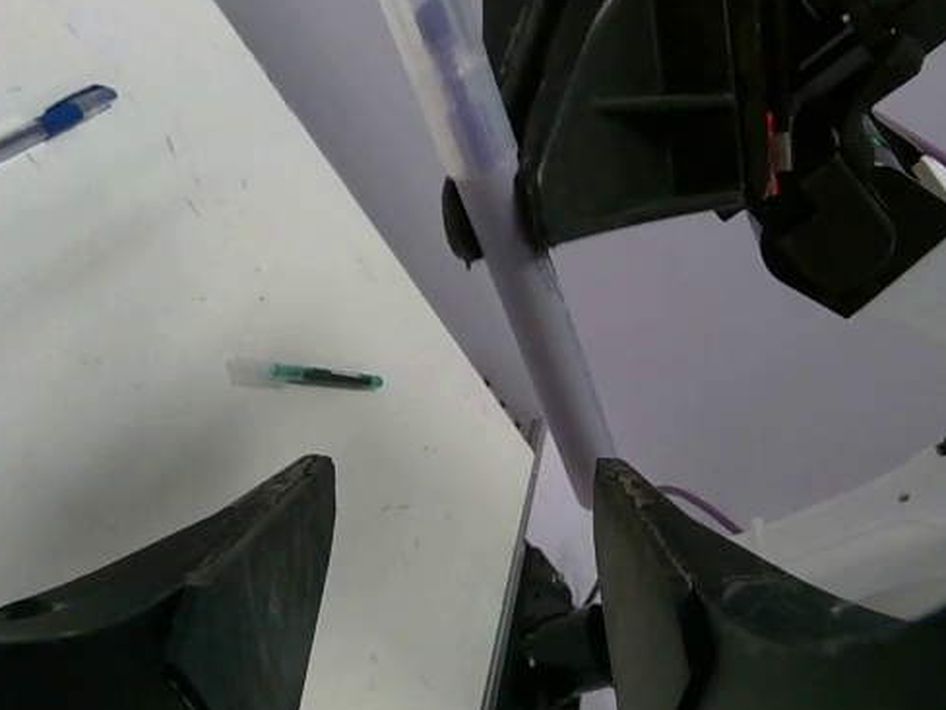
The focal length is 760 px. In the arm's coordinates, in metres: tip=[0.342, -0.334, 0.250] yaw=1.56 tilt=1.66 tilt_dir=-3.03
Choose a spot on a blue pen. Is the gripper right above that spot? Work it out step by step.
Blue pen: at (8, 142)
Going straight down, the gripper lands: left of the image
Offset right in the image ≈ -0.095 m (as if seen from straight overhead; perspective puts the point's pixel right of the landing spot)
Offset up in the image ≈ 0.249 m
Image right, in the arm's axes = (cos(yaw), sin(yaw)) = (cos(1.56), sin(1.56)) = (0.011, 1.000)
Image up, in the arm's axes = (-sin(yaw), cos(yaw)) = (-1.000, 0.011)
Move = offset right × image right + offset up × image up = -0.095 × (0.011, 1.000) + 0.249 × (-1.000, 0.011) = (-0.250, -0.092) m
Goal = tip + move = (0.342, -0.334) + (-0.250, -0.092) = (0.092, -0.426) m
Distance to move = √((-0.250)² + (-0.092)²) = 0.266 m
Lined up (within 0.02 m)? 0.266 ≥ 0.02, so no
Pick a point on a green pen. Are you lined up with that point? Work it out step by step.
Green pen: at (305, 379)
Going straight down, the gripper lands: left of the image
Offset right in the image ≈ 0.111 m
Offset up in the image ≈ 0.272 m
Image right, in the arm's axes = (cos(yaw), sin(yaw)) = (cos(1.56), sin(1.56)) = (0.011, 1.000)
Image up, in the arm's axes = (-sin(yaw), cos(yaw)) = (-1.000, 0.011)
Move = offset right × image right + offset up × image up = 0.111 × (0.011, 1.000) + 0.272 × (-1.000, 0.011) = (-0.271, 0.114) m
Goal = tip + move = (0.342, -0.334) + (-0.271, 0.114) = (0.071, -0.220) m
Distance to move = √((-0.271)² + 0.114²) = 0.294 m
Lined up (within 0.02 m)? 0.294 ≥ 0.02, so no
